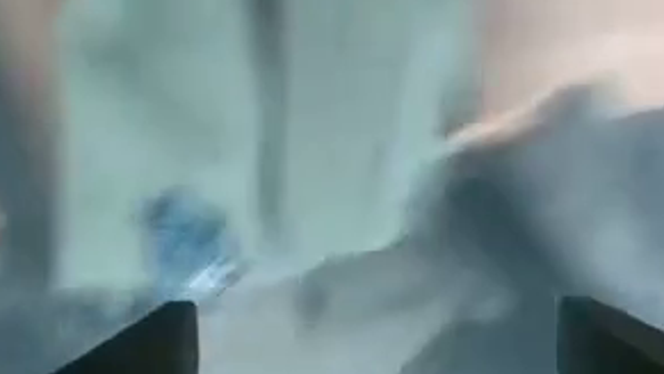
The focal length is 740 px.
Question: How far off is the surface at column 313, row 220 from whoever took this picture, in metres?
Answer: 0.330

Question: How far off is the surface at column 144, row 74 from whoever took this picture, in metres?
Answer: 0.282

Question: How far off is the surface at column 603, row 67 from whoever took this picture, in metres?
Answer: 0.314

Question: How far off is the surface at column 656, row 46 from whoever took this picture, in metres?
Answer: 0.311

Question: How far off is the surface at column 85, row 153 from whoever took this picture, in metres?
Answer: 0.298

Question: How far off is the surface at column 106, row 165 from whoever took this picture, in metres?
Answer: 0.302

